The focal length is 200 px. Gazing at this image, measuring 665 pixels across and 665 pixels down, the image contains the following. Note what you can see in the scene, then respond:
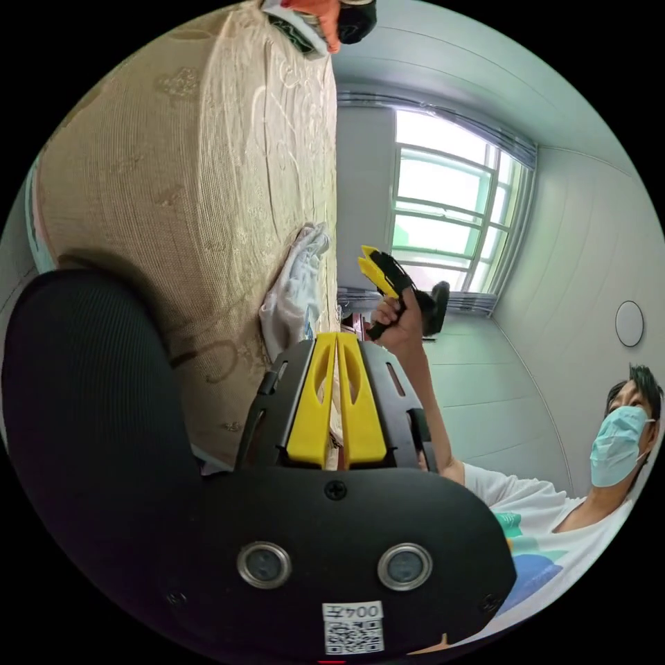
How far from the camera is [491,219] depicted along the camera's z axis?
12.004 ft

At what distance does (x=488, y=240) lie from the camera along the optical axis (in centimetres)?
416.3

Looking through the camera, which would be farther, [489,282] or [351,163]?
[489,282]

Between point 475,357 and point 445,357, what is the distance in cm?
91.0

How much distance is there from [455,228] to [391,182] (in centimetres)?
210.0

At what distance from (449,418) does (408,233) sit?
4.333 m

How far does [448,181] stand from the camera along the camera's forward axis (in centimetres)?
318.3

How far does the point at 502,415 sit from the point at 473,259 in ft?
13.920

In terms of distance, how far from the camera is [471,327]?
198.44 inches

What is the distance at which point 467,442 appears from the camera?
9.484 feet

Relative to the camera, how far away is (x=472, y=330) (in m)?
4.974

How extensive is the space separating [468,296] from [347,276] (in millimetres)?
3859

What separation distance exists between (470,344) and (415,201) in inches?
153.90

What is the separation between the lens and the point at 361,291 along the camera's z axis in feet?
17.246

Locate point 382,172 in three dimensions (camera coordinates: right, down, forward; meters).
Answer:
(1.032, -3.567, 3.218)

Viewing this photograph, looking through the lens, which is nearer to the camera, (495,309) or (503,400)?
(503,400)

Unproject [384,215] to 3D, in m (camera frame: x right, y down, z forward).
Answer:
(1.157, -2.863, 3.895)

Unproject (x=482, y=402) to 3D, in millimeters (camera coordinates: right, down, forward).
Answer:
(3222, 1352, 3425)

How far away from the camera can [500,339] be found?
4.670m

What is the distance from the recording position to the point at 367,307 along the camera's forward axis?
5286 millimetres
